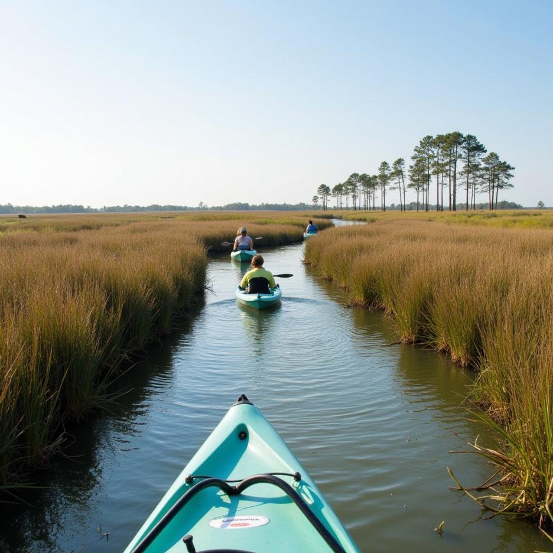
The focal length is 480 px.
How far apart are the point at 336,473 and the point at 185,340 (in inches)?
238

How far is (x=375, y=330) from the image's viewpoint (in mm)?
10579

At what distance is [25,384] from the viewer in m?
4.62

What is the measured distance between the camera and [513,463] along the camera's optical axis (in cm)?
410

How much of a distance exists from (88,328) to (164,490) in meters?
2.51

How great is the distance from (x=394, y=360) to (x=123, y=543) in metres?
5.84

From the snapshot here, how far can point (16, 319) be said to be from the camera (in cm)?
574

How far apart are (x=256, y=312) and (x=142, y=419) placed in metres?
6.39

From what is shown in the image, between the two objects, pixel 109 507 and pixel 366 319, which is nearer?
pixel 109 507

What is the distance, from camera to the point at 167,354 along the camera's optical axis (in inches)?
360

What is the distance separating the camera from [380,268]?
40.8 ft

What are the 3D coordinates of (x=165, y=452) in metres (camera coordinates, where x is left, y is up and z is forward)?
(1.23, -1.95, 5.27)

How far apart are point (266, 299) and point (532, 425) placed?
8.86 m

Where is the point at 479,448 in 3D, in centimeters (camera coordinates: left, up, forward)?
(-189, -160, 446)

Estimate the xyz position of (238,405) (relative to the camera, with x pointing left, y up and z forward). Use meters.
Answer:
(0.36, -1.22, 4.49)

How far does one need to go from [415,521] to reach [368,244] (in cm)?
1394

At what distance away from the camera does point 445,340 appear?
8448 mm

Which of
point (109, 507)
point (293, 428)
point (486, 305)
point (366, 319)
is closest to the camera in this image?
point (109, 507)

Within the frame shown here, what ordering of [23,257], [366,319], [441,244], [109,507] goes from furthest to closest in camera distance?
1. [441,244]
2. [366,319]
3. [23,257]
4. [109,507]

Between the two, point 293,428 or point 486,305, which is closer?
point 293,428

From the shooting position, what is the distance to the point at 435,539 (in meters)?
3.74

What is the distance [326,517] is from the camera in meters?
2.96

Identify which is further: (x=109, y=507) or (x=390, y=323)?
(x=390, y=323)
